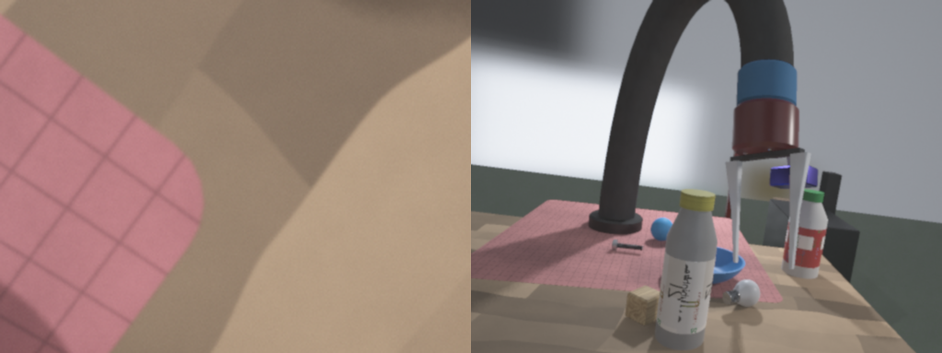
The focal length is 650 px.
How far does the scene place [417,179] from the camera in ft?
0.479

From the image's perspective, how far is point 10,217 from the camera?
0.125 metres

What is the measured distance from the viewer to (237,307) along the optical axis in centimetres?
14.0

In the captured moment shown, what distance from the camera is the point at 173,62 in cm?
12.8

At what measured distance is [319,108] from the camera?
13.7 cm
